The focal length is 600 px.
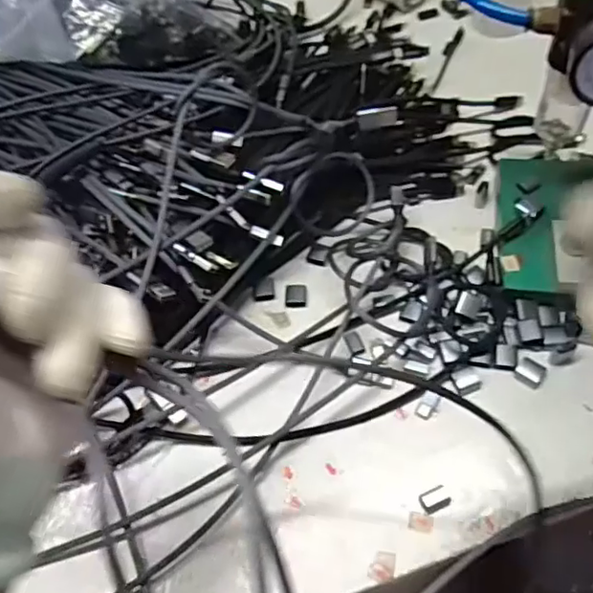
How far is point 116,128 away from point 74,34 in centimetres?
8.6

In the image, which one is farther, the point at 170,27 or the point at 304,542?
the point at 170,27

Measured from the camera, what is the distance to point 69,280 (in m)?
0.195

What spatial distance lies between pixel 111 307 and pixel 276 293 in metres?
0.207

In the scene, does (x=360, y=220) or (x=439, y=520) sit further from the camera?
(x=360, y=220)

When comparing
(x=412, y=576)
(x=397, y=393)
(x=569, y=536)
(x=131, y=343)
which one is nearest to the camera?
(x=131, y=343)

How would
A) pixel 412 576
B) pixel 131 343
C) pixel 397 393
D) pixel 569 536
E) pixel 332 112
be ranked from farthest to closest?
1. pixel 569 536
2. pixel 332 112
3. pixel 397 393
4. pixel 412 576
5. pixel 131 343

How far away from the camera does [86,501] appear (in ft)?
1.094

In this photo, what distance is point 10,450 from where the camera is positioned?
182 millimetres

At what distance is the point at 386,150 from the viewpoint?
1.519ft

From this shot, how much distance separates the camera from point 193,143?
39.6cm

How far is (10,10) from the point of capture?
1.448ft

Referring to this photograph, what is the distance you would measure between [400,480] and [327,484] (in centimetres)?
4.0

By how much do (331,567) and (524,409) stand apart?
0.142 metres

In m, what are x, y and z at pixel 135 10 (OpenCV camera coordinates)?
(-0.123, -0.218, 0.458)

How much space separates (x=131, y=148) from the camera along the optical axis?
15.99 inches

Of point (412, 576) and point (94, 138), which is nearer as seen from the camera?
point (412, 576)

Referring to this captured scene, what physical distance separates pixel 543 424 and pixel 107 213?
292mm

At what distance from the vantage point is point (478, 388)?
1.177ft

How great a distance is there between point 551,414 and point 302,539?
15.9 centimetres

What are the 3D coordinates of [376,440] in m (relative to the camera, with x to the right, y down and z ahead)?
(0.046, 0.083, 0.346)

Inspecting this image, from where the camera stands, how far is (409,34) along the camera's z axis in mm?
555

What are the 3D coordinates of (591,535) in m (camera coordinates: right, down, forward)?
(0.487, 0.394, 0.993)
